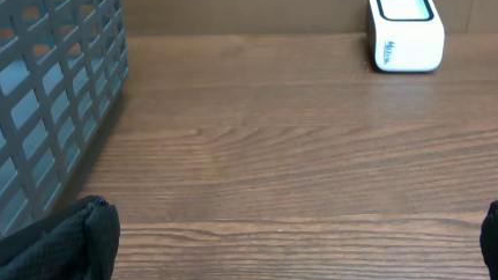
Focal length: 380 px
[request] To get my fingers lined up with the scanner, which way and how far do I move sideways? Use centimeters.
[reply] right 14.2cm
[request] How far in front of the end effector tip, along its axis, is the scanner? Use centimeters.
[reply] approximately 39.6cm
